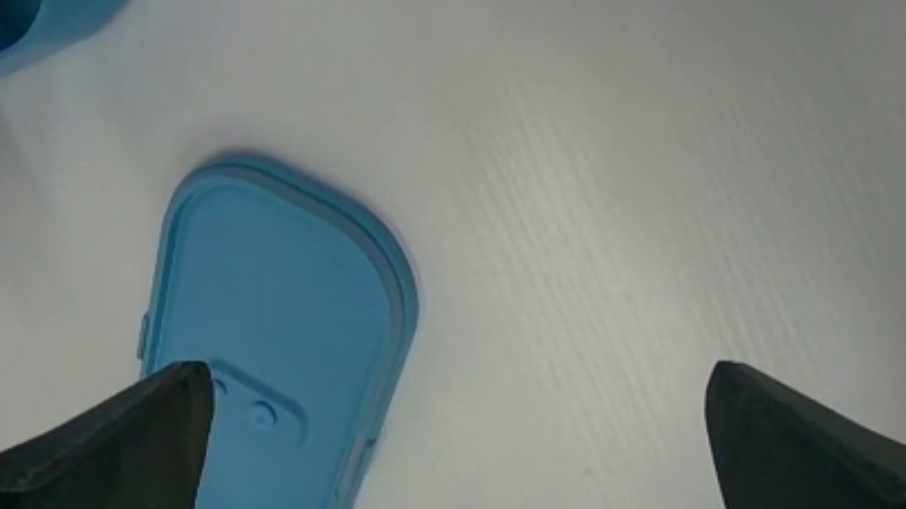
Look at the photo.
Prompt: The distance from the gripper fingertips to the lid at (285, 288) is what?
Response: That's about 6.7 inches.

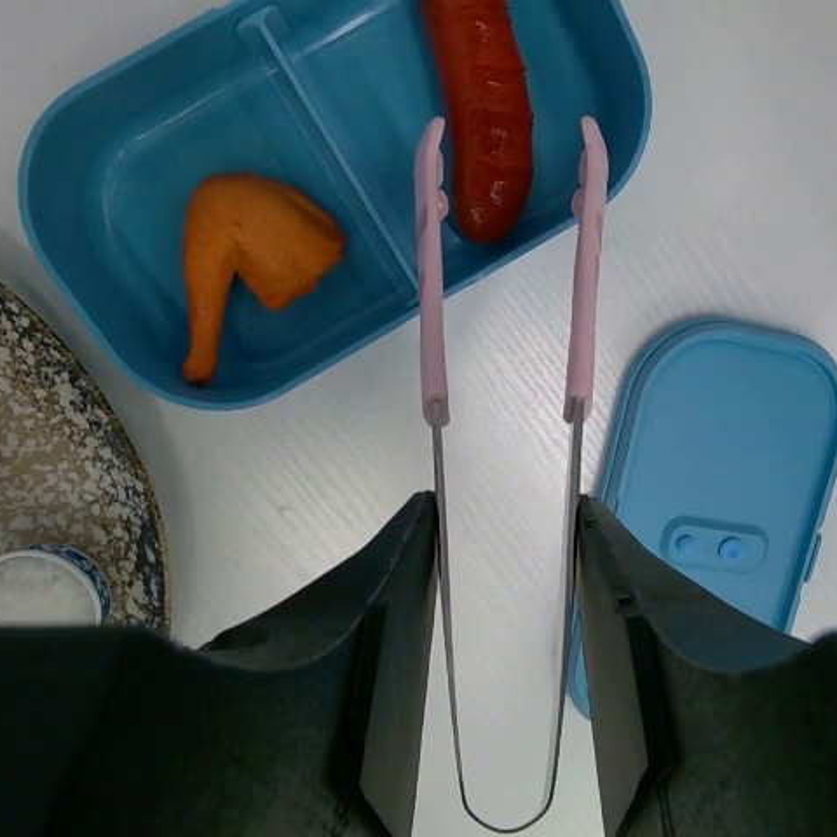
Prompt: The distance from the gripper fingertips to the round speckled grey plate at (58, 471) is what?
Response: That's about 7.3 inches.

